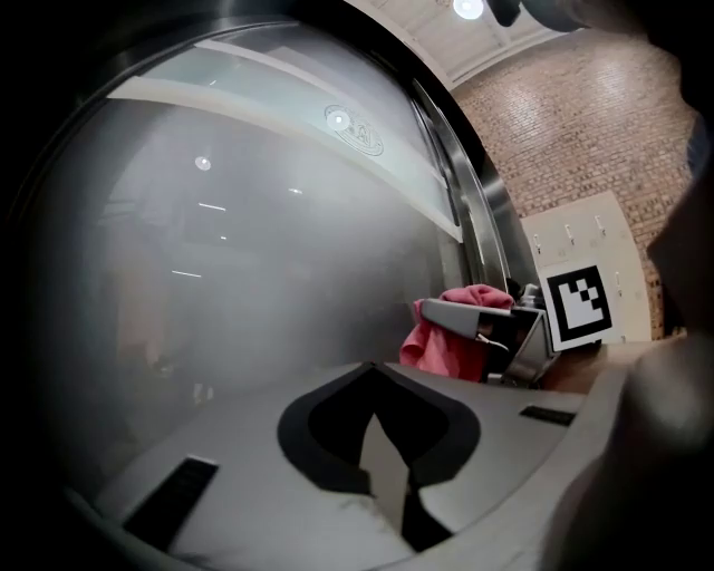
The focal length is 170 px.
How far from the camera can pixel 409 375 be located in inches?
3.34

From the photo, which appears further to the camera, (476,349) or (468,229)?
(468,229)

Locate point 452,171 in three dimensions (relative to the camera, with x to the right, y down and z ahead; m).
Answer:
(0.283, -0.351, 0.425)

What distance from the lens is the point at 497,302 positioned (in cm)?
15.8

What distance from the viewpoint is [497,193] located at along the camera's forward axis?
1.016 m

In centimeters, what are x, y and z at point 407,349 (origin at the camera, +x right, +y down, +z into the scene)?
(5.3, 7.5, 18.0)

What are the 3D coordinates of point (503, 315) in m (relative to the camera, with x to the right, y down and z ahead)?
(0.133, 0.029, 0.127)

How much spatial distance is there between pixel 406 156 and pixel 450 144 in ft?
0.906

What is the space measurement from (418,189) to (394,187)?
86 mm

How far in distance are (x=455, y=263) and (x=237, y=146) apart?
463mm

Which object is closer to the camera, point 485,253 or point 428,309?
point 428,309

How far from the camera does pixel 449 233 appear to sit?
37.0cm

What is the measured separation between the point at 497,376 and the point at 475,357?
0.031 m

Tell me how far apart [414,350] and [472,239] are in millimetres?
341

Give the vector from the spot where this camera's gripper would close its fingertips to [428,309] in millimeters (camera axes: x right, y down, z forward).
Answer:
(68, -25, 70)

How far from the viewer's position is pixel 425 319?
18.6 centimetres

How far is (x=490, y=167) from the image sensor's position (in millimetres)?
1034

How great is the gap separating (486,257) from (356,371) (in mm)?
403

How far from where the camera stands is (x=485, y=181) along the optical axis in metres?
1.074

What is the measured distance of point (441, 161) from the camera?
1.458 feet

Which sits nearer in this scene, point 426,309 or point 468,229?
point 426,309

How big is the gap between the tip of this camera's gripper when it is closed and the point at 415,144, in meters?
0.565

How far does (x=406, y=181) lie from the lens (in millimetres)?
308
